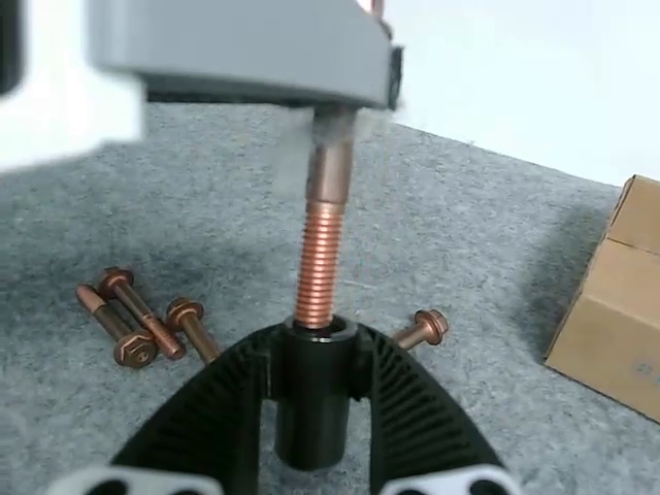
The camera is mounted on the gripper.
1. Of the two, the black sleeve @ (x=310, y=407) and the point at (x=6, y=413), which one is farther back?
The point at (x=6, y=413).
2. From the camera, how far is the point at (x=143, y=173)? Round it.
Roughly 39 centimetres from the viewpoint.
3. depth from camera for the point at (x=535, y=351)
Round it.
I'd say 25 centimetres.
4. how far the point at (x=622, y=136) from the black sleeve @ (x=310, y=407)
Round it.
Looks like 38 centimetres.
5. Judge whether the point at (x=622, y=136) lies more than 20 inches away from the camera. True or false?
False
